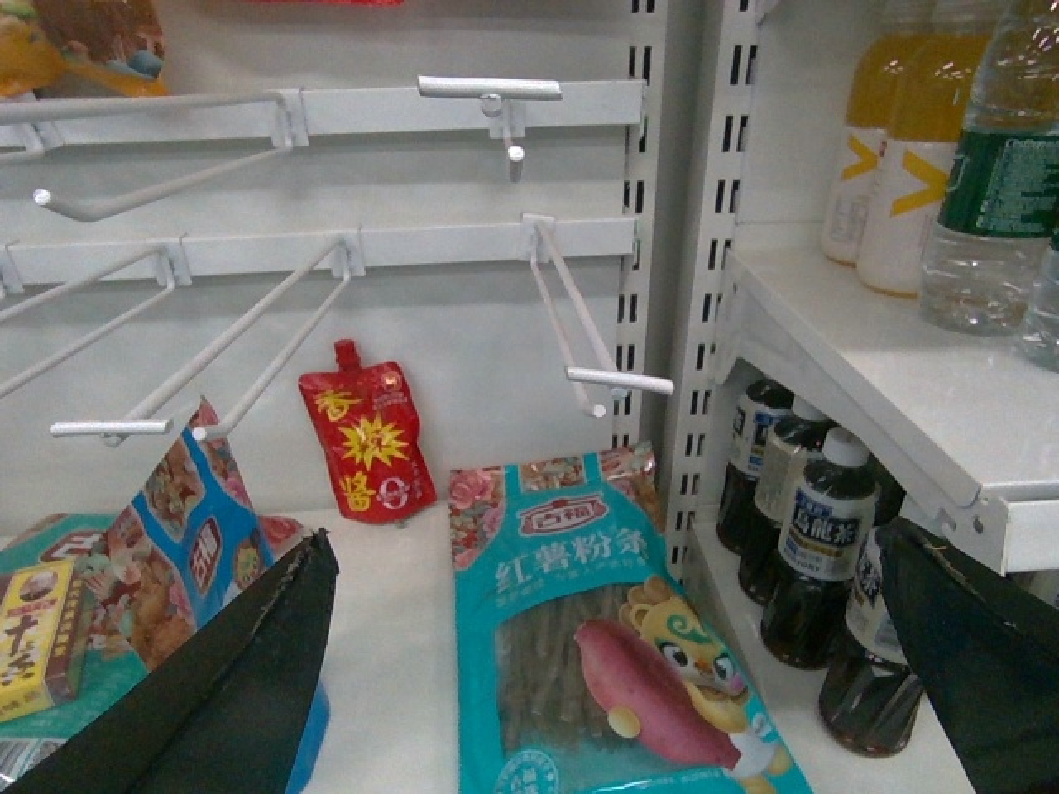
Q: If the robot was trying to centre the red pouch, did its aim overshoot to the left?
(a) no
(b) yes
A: a
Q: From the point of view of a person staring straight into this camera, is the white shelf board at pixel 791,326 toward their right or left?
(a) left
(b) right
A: a
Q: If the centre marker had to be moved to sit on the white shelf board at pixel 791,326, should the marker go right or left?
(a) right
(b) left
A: a
